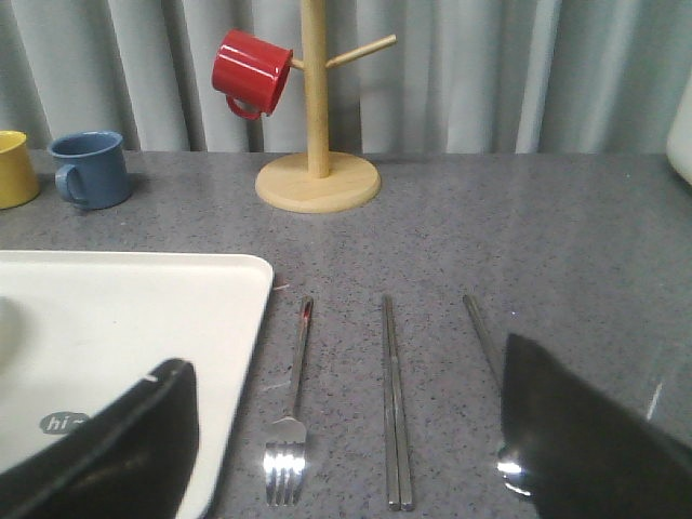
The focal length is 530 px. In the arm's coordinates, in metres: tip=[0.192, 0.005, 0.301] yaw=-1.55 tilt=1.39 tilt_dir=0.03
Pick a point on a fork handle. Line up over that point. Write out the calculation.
Fork handle: pixel (306, 305)
Going straight down, the gripper lands: below the image
Error right in the image ≈ -0.048 m
Error up in the image ≈ 0.273 m
Image right, in the arm's axes = (cos(yaw), sin(yaw)) = (cos(-1.55), sin(-1.55)) = (0.021, -1.000)
Image up, in the arm's axes = (-sin(yaw), cos(yaw)) = (1.000, 0.021)
Move = error right × image right + error up × image up = -0.048 × (0.021, -1.000) + 0.273 × (1.000, 0.021) = (0.272, 0.054) m
Goal = tip + move = (0.192, 0.005) + (0.272, 0.054) = (0.464, 0.059) m
Length of the move = √(0.272² + 0.054²) = 0.277 m
Lined up already (within 0.02 m)? 0.277 ≥ 0.02, so no
